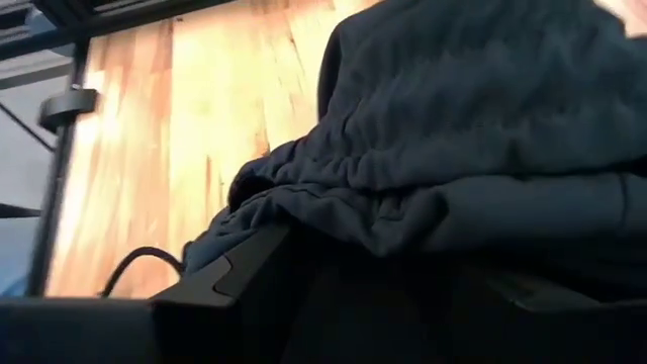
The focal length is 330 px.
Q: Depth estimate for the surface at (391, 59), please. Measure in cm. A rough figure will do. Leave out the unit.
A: 9
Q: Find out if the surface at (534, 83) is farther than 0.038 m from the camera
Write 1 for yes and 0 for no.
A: 1
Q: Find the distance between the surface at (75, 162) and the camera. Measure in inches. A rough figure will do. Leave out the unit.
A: 12
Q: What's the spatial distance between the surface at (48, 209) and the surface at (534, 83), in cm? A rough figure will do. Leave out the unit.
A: 36
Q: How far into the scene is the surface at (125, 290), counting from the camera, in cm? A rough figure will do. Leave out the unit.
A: 24
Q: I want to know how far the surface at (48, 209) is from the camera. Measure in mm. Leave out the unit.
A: 281
